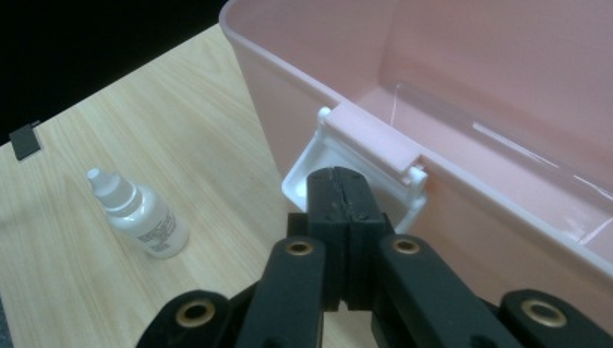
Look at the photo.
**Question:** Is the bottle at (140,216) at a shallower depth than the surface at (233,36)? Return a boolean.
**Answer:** false

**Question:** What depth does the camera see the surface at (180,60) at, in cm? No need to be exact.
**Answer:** 35 cm

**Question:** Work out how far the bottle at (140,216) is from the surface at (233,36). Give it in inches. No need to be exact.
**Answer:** 5 in

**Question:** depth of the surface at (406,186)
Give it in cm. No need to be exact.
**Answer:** 9 cm

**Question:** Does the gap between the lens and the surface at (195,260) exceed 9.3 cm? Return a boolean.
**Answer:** true

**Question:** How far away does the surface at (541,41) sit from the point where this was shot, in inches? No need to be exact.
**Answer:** 8 in

